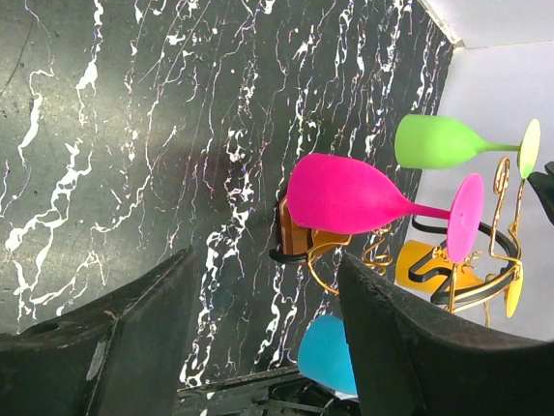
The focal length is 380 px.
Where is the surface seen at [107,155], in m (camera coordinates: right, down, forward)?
(-0.168, -0.052, 0.373)

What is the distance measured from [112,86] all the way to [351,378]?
40.4cm

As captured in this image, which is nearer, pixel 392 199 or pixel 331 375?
pixel 392 199

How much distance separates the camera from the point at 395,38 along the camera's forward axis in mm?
686

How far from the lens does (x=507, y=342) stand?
6.4cm

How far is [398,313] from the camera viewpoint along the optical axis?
0.278 feet

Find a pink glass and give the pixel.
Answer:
(340, 193)

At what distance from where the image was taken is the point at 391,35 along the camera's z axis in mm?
674

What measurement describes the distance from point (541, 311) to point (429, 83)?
0.494 metres

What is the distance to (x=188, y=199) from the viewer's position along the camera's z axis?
44.8cm

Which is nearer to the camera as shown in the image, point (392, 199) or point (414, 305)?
point (414, 305)

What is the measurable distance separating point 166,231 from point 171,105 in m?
0.141

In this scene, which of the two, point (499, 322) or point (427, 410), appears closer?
point (427, 410)

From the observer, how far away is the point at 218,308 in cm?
51.3

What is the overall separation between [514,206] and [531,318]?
0.707ft

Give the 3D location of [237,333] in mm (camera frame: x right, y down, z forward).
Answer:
(-58, 181, 546)

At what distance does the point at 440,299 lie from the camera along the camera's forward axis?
1.223ft

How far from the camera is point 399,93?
0.730m
